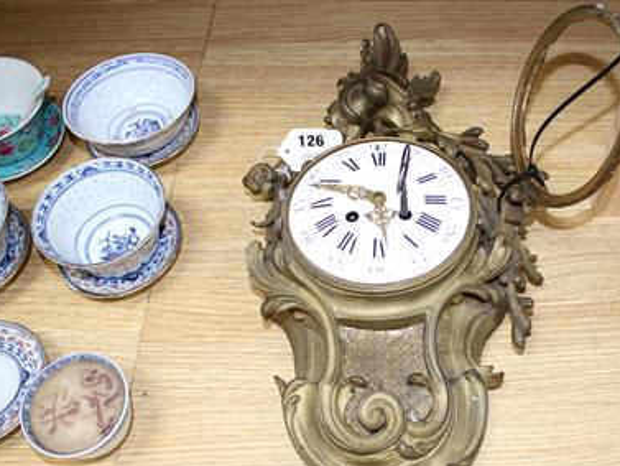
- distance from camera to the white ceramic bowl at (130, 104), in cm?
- Around 100.8 cm.
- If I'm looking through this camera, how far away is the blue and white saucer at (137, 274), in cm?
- It's about 90.1 cm away.
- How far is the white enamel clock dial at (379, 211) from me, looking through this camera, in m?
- The camera is 0.846 m from the white enamel clock dial at (379, 211).
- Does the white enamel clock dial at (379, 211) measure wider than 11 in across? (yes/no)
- no
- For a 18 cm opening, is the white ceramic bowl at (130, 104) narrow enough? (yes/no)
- yes
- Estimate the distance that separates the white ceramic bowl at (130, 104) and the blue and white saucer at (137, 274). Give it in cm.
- roughly 18.7 cm
